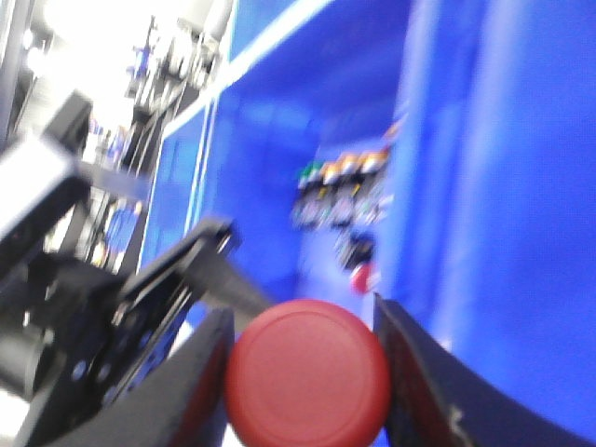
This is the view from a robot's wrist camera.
the dark red button located at (307, 378) distance from lens: 9.3 cm.
lens-to-point at (340, 95) distance: 52.5 cm.
closer one (the point at (578, 179), the deep blue box located at (279, 141)): The point at (578, 179).
the point at (437, 141) z-depth: 21.8 cm.
the point at (379, 284) distance from viewpoint: 21.5 cm.
sensor-to-point at (462, 348) distance: 16.2 cm.
